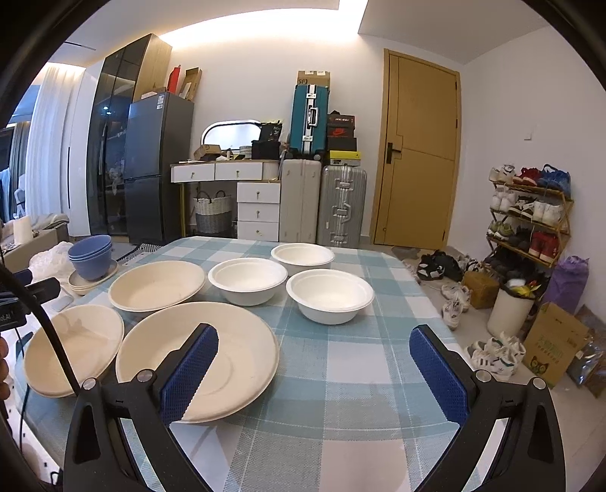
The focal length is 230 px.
In camera coordinates, the surface at <141, 203> has a depth of 163 centimeters.
Seen from the camera, the bowls @ <330, 295> lies at a depth of 40 centimeters.
The Euclidean distance from the plate @ <236, 353> to the bowls @ <330, 295> measures 20 centimeters.
From the surface at <428, 257> to the surface at <476, 294> it is 63 centimeters.
The plate @ <236, 353> lies at roughly 25 centimeters from the camera.
Given the surface at <290, 353> and the surface at <189, 189>, the farther one from the lens is the surface at <189, 189>.
The surface at <252, 213> appears at a camera distance of 175 centimeters.
